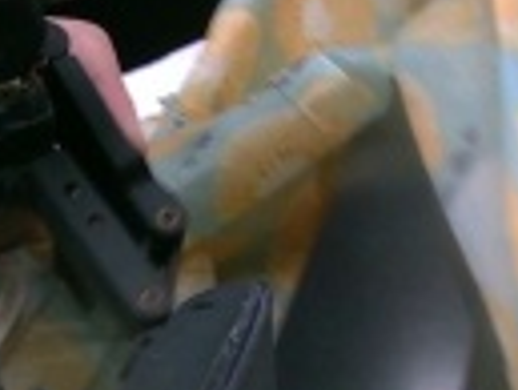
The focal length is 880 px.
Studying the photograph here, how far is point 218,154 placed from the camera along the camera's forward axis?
263 mm

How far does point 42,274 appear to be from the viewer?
24.1cm

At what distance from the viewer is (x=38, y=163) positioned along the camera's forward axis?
225 mm

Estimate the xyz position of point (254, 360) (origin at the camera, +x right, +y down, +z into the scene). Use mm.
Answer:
(0, 16, 86)

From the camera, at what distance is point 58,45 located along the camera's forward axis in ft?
0.776

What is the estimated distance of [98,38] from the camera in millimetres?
259

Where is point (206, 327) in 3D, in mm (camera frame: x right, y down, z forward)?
(-5, 13, 88)

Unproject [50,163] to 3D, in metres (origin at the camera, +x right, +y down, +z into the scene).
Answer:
(-0.049, -0.007, 0.225)

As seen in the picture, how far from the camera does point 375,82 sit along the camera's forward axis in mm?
257

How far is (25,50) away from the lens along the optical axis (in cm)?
22.3

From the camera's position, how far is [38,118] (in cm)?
22.3

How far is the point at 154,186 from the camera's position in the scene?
229mm
